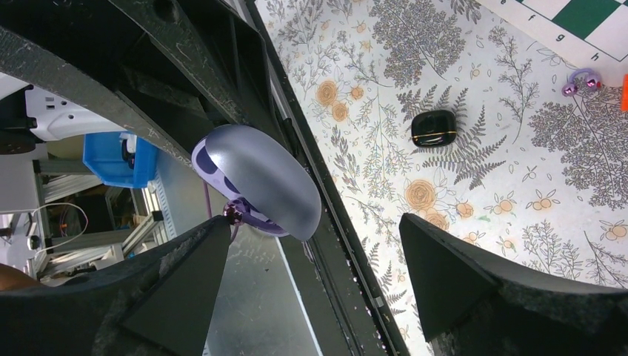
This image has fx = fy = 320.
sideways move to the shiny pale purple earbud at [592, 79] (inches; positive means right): 10.2
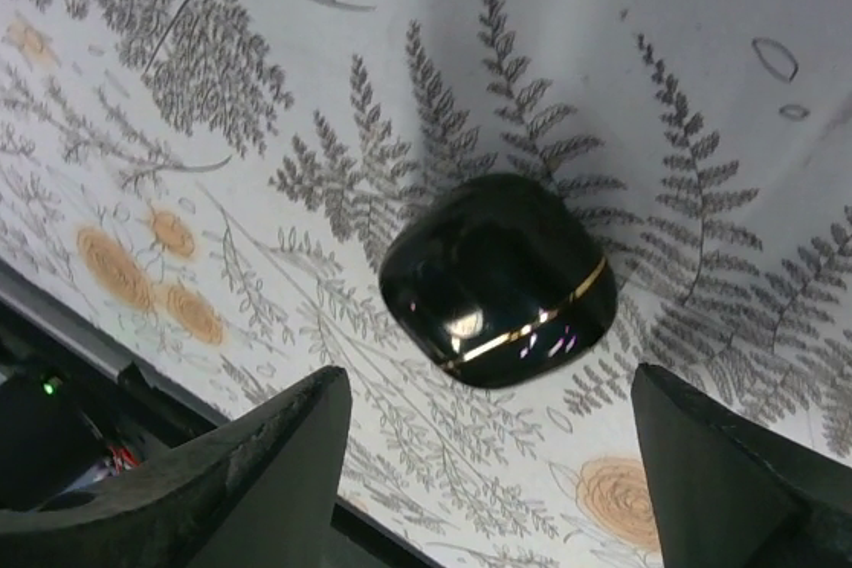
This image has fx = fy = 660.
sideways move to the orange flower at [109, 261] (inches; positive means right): -5.9
